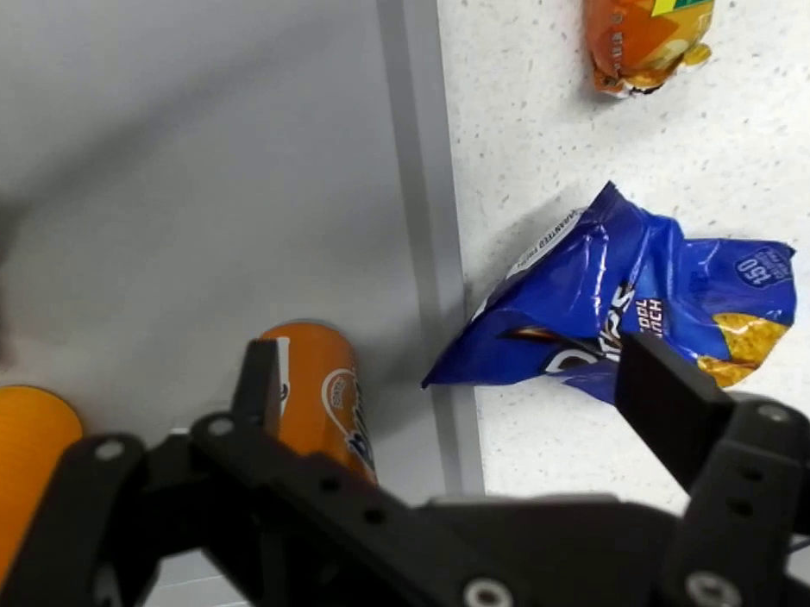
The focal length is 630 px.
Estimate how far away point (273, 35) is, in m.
0.243
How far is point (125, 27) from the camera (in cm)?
23.9
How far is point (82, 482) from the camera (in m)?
0.100
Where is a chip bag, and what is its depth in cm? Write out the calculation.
Location: (623, 297)
Endpoints: (501, 282), (795, 311)
Size in pixels = sqrt((795 - 501)^2 + (311 - 282)^2) = 295 px
Physical size: about 12.4 cm
Distance = focal length * physical size / size in pixels = 630 * 12.4 / 295 = 26.5 cm
